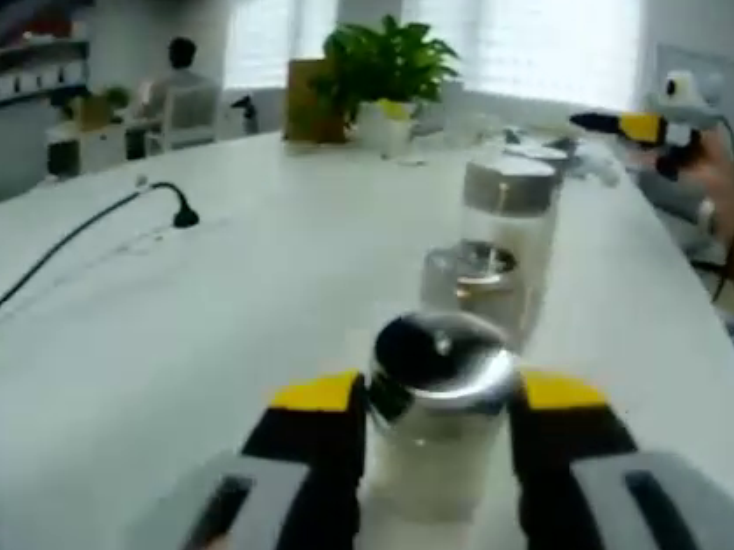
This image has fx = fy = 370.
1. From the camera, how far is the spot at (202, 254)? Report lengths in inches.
14.2 in
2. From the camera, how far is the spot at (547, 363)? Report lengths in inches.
8.5 in
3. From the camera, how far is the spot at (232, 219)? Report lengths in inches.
17.8 in
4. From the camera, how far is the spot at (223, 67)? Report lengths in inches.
140.4 in
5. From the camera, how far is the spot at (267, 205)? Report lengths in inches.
19.9 in
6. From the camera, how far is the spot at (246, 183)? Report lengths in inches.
24.2 in
